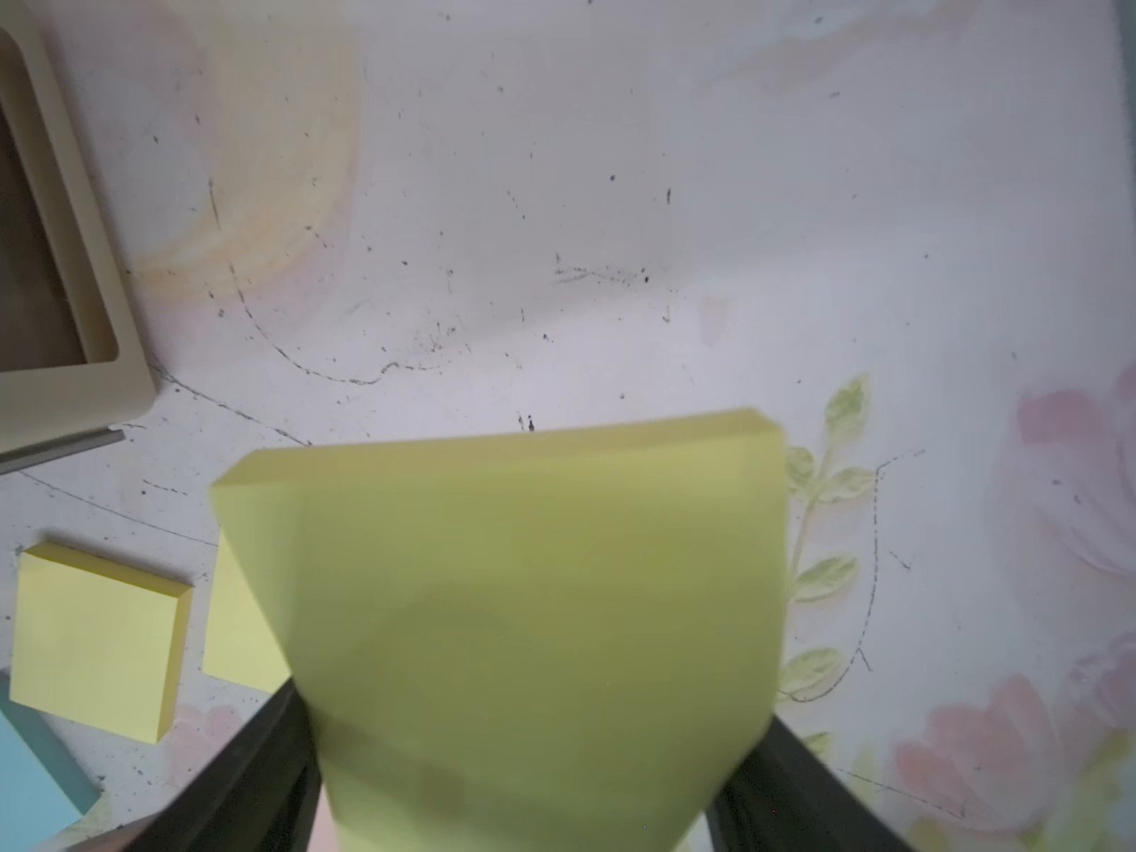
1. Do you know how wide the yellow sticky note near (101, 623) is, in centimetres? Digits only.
8.0
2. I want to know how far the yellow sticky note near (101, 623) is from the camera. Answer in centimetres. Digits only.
22.6
